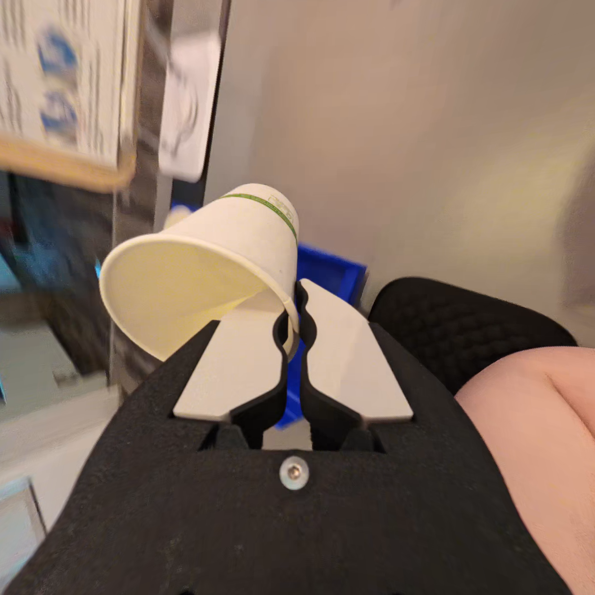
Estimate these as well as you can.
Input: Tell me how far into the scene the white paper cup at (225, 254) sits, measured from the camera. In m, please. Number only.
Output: 0.091
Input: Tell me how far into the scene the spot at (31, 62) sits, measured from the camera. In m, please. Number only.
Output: 0.303
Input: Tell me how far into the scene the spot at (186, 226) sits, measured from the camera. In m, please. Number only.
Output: 0.101
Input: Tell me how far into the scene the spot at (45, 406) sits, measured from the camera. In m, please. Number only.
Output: 2.507
